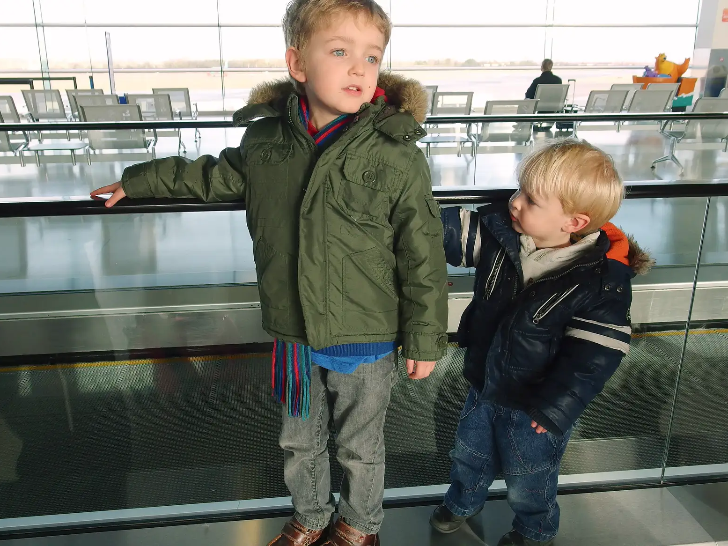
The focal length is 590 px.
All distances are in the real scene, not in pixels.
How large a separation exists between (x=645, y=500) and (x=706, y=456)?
29 centimetres

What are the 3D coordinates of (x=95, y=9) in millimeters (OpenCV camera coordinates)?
(-5163, -5068, 11413)

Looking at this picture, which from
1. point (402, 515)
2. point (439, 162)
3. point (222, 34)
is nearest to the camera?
point (402, 515)

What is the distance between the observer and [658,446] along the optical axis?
68.7 inches

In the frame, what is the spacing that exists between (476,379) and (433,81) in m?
16.4

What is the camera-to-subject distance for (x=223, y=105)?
12023mm

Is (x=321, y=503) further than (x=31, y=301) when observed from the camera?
No

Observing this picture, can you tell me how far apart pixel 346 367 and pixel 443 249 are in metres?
0.31

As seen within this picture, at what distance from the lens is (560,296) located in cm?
120

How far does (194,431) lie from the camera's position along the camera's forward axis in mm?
2033

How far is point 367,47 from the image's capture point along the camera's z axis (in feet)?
3.61

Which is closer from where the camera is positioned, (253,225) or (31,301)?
(253,225)

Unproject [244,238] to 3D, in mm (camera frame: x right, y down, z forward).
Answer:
(-548, -160, 2716)

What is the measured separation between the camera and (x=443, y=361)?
2731 millimetres

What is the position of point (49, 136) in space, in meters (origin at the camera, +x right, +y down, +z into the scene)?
(-3.48, -1.51, 6.57)

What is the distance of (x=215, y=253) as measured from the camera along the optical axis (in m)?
2.84

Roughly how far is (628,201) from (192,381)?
1.94 metres

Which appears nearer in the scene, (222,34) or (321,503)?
(321,503)

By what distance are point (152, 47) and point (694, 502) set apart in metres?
12.5

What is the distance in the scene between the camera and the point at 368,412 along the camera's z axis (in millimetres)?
1231

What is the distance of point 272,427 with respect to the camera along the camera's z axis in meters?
2.19

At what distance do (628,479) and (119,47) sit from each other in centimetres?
1261

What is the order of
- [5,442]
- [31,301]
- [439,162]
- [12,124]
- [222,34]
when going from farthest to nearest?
[222,34] > [439,162] > [12,124] > [31,301] > [5,442]
